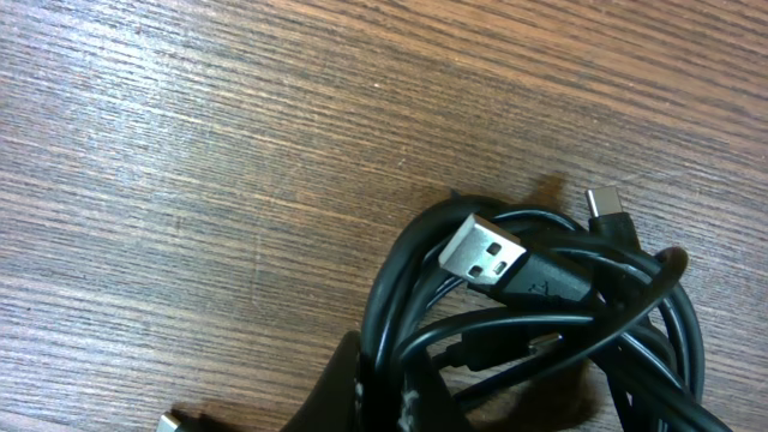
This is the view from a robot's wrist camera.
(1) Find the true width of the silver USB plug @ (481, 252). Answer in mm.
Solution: Best guess: 14 millimeters.
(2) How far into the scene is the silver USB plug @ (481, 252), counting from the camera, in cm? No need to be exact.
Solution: Approximately 9 centimeters.
